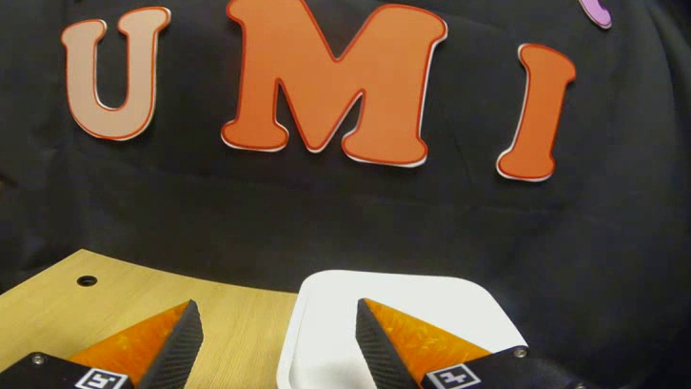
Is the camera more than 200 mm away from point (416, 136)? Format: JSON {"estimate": true}
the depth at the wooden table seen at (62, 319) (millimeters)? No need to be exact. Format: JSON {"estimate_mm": 361}
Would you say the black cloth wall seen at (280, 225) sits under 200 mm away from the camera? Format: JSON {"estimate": false}
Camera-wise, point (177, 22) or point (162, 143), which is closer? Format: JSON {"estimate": "point (177, 22)"}
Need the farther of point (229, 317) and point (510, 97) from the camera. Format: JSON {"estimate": "point (229, 317)"}
